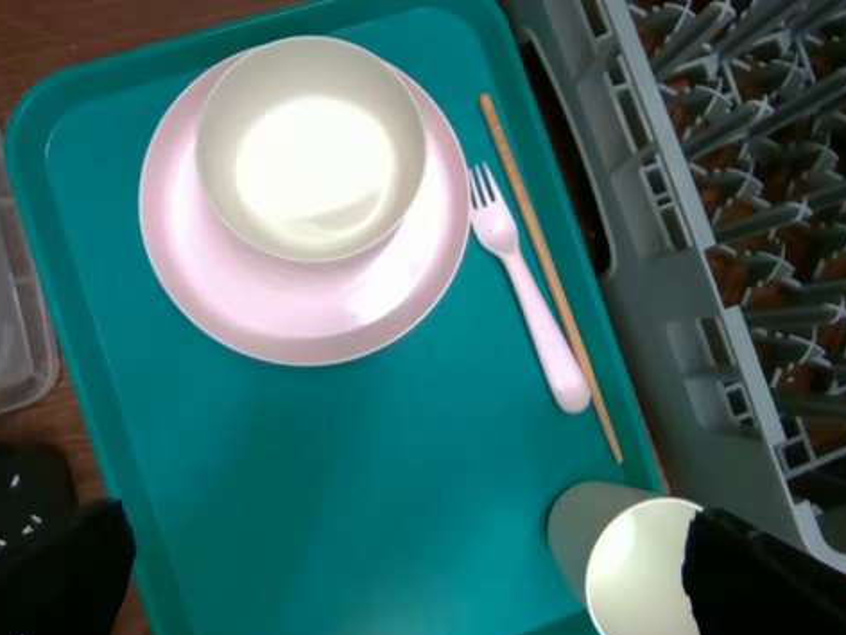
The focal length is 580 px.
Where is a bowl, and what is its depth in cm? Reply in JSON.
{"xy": [310, 153], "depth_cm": 34.3}
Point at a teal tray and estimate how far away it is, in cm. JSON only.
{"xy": [339, 503], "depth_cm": 34.3}
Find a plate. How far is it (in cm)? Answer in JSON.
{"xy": [294, 313], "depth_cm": 34.0}
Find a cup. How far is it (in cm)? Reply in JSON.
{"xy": [617, 526], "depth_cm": 27.2}
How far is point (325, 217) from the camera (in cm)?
34.3
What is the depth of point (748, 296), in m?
0.353
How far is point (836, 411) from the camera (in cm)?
29.1
